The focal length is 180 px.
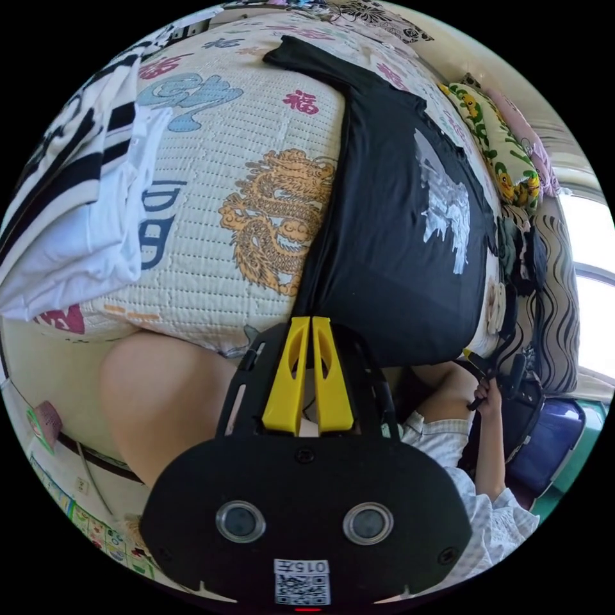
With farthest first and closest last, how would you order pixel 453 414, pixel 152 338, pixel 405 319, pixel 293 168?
pixel 453 414, pixel 405 319, pixel 293 168, pixel 152 338

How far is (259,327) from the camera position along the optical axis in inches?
8.03

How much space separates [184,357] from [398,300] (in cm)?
33.7

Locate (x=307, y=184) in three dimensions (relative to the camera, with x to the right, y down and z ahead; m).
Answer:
(-0.003, -0.176, 0.206)

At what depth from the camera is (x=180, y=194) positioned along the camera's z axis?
0.468ft

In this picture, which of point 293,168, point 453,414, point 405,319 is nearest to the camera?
point 293,168

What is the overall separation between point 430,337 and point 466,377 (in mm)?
433

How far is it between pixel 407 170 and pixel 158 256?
0.454 m

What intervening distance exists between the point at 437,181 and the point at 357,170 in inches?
11.81

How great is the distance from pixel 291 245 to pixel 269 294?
6.3cm

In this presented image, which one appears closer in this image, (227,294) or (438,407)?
(227,294)

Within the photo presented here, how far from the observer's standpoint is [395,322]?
0.316 m

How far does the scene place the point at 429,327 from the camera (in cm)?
36.9

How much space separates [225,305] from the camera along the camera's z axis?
0.590 ft

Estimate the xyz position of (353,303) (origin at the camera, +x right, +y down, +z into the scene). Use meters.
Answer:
(0.067, -0.017, 0.266)

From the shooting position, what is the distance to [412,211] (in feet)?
0.942

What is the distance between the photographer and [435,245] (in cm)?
33.2

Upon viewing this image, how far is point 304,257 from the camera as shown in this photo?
0.692 feet

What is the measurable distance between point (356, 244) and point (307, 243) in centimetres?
7.8

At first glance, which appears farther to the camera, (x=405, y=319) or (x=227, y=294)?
(x=405, y=319)

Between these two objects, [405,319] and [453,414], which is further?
[453,414]

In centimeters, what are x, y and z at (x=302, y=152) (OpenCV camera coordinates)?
(-1.1, -23.4, 19.7)

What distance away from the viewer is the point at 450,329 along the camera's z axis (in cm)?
41.5
